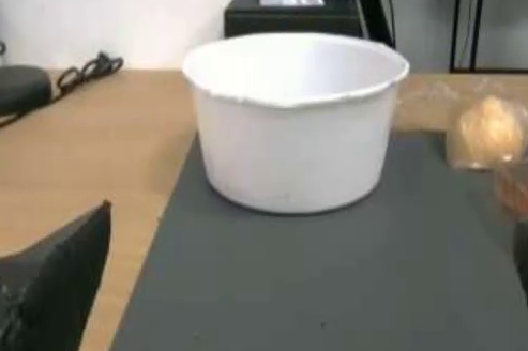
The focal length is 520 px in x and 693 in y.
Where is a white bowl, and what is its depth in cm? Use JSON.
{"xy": [292, 107], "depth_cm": 44.2}
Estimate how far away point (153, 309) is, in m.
0.395
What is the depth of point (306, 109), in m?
0.444
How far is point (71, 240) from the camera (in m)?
0.110
